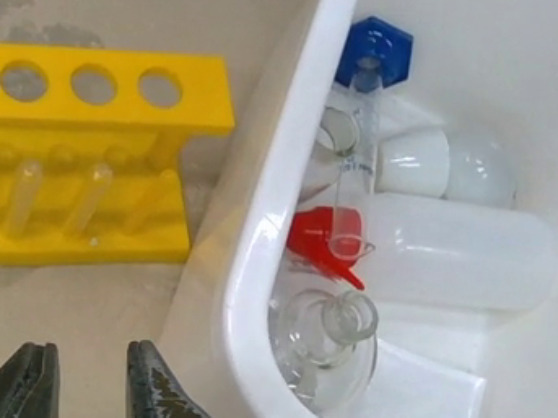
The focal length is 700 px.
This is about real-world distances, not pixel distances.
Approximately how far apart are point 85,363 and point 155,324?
1.78 inches

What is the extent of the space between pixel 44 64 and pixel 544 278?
0.31 metres

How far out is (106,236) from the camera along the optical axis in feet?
1.21

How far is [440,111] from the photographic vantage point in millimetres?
514

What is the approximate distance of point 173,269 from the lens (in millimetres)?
394

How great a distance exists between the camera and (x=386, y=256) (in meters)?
0.41

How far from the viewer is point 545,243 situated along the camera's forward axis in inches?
17.87

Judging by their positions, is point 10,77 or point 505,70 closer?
point 10,77

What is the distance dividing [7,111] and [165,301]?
14.5 cm

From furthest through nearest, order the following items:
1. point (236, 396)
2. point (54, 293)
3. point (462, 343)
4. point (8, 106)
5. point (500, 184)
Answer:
point (500, 184), point (462, 343), point (54, 293), point (8, 106), point (236, 396)

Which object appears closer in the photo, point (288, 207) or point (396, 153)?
point (288, 207)

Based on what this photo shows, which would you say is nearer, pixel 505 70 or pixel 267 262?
pixel 267 262

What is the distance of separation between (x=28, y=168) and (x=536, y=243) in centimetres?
30.4

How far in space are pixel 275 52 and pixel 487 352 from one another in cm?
22.6

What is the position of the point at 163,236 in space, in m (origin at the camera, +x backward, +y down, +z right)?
(-0.384, 0.015, -0.065)

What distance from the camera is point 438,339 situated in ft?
1.46

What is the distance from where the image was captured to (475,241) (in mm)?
434

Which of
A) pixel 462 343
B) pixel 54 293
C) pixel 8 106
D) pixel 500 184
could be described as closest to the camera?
pixel 8 106

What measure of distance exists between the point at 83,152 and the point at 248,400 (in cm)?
22.0

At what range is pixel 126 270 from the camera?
0.38 metres

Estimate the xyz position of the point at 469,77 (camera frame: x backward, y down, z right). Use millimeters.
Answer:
(-492, -84, 118)

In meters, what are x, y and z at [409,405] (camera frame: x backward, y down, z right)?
(-0.418, 0.112, 0.071)

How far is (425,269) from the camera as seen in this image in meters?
0.42
